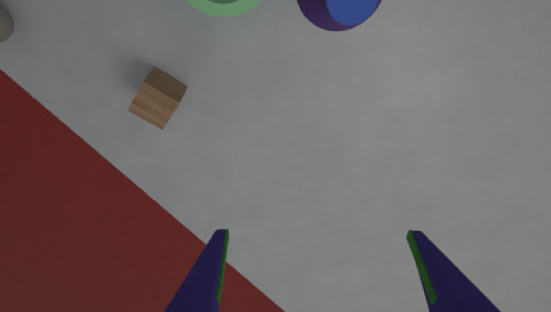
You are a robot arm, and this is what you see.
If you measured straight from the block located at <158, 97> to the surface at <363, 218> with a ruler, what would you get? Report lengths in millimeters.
357 millimeters
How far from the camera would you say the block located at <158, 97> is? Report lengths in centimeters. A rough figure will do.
38 centimeters
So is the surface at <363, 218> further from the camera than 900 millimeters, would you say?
no
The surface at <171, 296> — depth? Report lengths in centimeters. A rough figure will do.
217 centimeters
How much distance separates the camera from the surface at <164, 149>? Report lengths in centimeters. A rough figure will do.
47 centimeters
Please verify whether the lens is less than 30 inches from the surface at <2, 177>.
no
